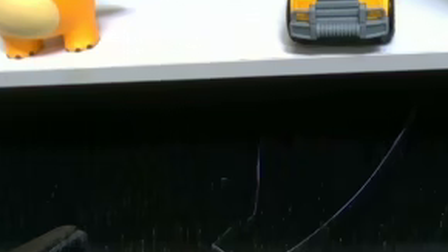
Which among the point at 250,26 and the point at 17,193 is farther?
the point at 17,193

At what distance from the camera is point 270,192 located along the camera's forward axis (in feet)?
1.122

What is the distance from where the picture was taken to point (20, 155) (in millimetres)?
434

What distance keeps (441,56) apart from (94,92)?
1.112ft

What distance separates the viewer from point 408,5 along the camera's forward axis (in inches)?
12.79

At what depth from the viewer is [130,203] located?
0.360 meters

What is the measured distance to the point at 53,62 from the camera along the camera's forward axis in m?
0.339

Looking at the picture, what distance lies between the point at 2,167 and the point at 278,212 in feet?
0.759

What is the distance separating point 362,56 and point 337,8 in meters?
0.033

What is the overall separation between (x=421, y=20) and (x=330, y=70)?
7.2 cm

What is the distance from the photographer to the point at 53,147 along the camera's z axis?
435mm

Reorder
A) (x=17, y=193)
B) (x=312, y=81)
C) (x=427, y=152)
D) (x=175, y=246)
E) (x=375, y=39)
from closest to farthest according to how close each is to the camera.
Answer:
(x=375, y=39), (x=175, y=246), (x=427, y=152), (x=17, y=193), (x=312, y=81)

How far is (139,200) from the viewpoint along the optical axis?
1.180ft

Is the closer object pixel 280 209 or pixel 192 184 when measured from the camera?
pixel 280 209

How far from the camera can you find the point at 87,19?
0.344 meters

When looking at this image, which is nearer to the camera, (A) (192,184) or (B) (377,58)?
(B) (377,58)

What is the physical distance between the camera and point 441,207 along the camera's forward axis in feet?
0.985

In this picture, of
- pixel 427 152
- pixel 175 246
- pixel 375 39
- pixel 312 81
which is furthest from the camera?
pixel 312 81

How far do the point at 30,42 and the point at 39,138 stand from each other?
122 millimetres

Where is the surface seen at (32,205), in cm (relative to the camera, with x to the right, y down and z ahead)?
(-13.2, 5.5, 37.8)

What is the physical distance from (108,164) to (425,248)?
0.241 metres

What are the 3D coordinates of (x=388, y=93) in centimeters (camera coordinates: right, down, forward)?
(14.2, -2.8, 41.6)

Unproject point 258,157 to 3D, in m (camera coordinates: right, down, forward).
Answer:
(0.027, 0.023, 0.376)
